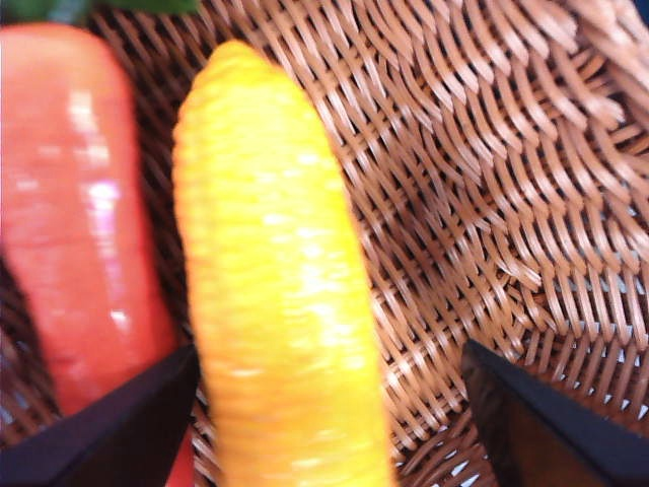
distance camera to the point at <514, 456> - 9 cm
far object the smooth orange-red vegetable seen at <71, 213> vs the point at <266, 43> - the point at <266, 43>
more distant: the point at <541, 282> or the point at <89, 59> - the point at <541, 282>
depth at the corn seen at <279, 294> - 10 cm
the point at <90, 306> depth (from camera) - 11 cm
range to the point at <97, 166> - 11 cm
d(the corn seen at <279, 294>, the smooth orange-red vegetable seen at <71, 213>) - 5 cm
